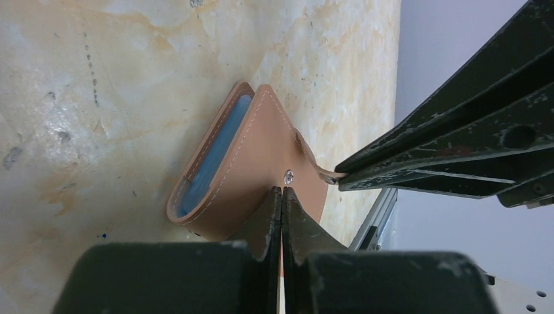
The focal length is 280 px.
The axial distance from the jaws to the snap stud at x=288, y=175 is 0.5 inches.
